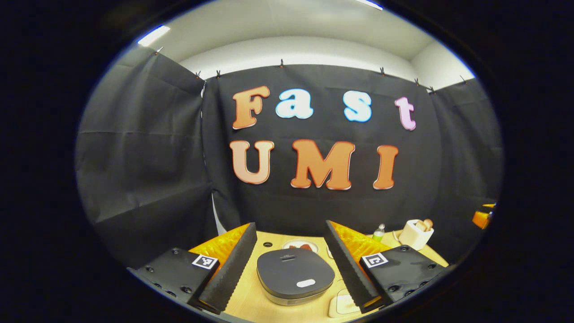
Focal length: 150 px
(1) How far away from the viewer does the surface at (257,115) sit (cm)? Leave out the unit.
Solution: 89
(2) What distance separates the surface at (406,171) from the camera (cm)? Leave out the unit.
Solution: 72
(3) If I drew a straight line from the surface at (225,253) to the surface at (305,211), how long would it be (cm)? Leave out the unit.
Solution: 85
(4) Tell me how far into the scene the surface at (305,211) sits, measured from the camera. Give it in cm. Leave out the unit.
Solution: 87
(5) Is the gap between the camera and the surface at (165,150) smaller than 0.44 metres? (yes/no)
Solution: No.
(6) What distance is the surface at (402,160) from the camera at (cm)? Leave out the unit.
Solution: 72
